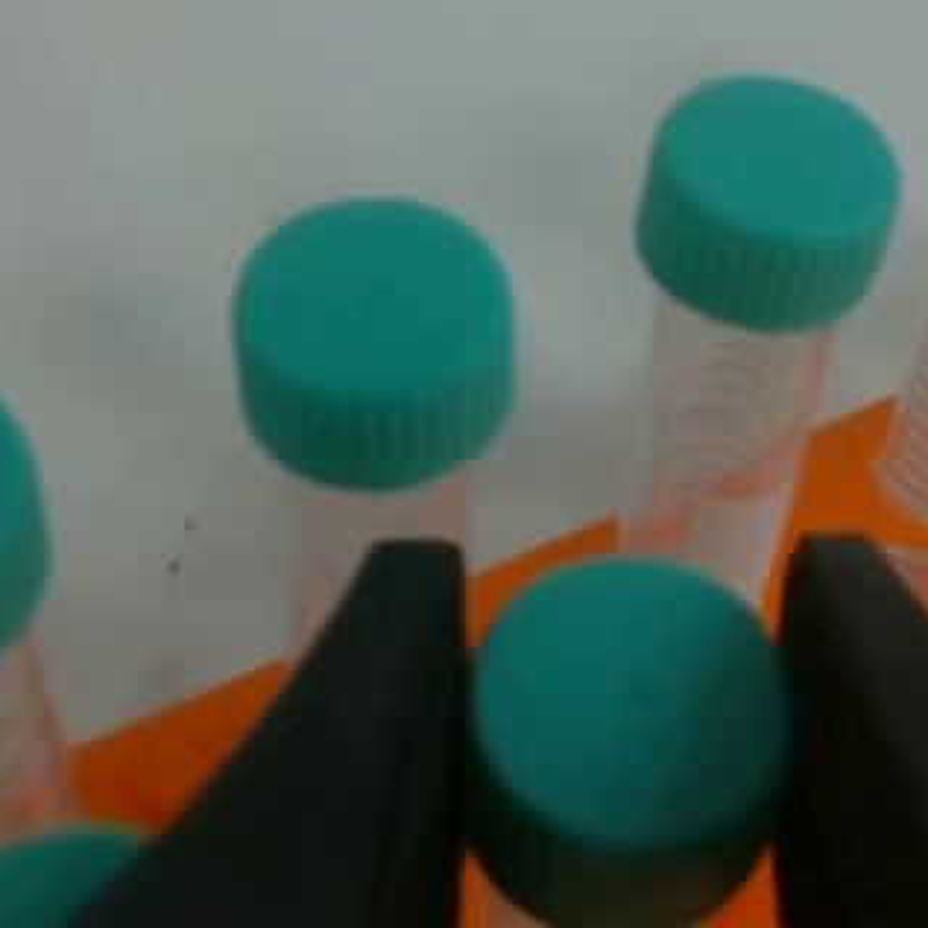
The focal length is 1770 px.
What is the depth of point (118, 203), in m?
0.344
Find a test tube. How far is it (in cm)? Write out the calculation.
Location: (625, 718)
Endpoints: (475, 742), (786, 742)
Size in pixels = 786 - 475 = 311 px
Physical size ~ 1.8 cm
Distance from the camera = focal length * physical size / size in pixels = 1770 * 1.8 / 311 = 10.2 cm
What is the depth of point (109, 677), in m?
0.270
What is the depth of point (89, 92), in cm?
36.7
